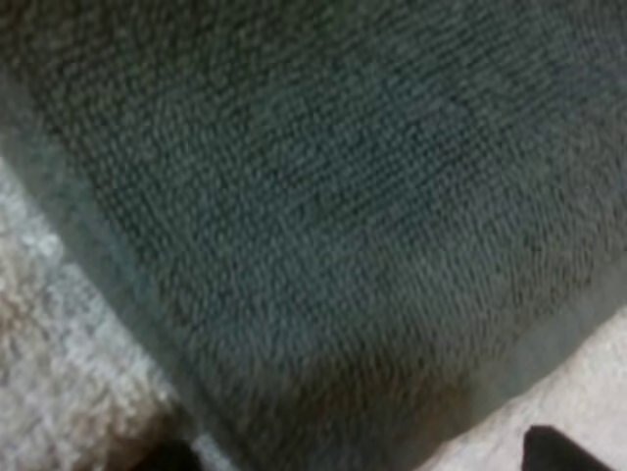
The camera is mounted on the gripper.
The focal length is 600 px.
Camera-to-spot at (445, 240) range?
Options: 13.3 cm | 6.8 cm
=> 13.3 cm
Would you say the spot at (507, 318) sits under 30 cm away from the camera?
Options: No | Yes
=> Yes
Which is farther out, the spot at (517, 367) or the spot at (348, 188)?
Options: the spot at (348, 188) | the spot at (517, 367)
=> the spot at (517, 367)
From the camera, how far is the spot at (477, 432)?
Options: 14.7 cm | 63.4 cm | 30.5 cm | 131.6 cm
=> 14.7 cm
